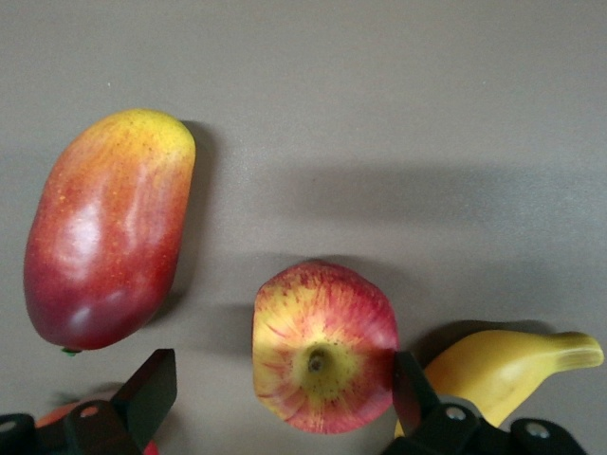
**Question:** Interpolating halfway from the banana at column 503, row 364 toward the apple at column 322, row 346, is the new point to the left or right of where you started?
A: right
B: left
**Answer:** B: left

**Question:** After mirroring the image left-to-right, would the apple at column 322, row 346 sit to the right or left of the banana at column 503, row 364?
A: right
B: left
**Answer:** A: right

